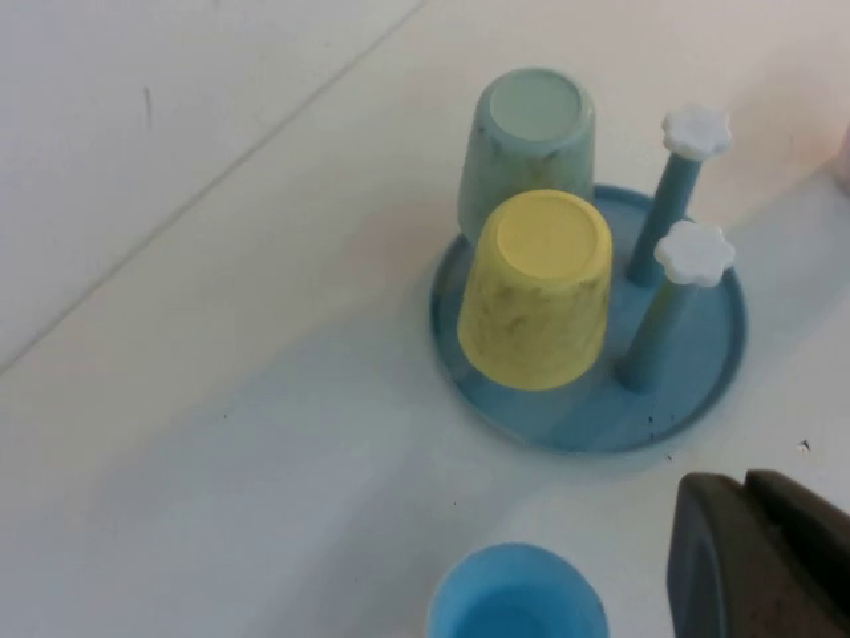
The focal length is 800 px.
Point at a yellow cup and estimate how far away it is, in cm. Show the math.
Pixel: (533, 319)
Edges: (518, 389), (560, 191)
Size in the image = sqrt((560 - 518)**2 + (389 - 191)**2) = 202 px
Real size ~ 10.2 cm
Distance = focal length * real size / size in the image = 800 * 10.2 / 202 = 40.4 cm
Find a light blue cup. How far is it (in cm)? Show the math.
Pixel: (514, 590)
Edges: (437, 590), (593, 590)
Size in the image = 593 - 437 = 156 px
Real size ~ 6.7 cm
Distance = focal length * real size / size in the image = 800 * 6.7 / 156 = 34.4 cm
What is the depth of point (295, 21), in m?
0.513
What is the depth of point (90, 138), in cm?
43.7
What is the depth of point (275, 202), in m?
0.555
